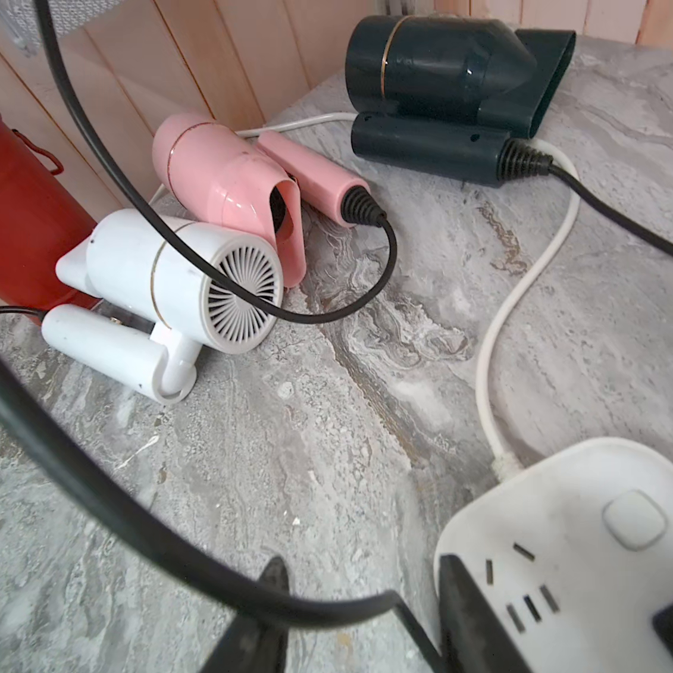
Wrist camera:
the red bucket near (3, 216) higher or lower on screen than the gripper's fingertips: Higher
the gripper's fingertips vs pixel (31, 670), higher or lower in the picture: Higher
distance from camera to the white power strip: 14 cm
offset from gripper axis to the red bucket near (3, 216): Left by 24 cm, up by 5 cm
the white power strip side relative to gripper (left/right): Right
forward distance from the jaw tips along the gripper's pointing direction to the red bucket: 20 cm
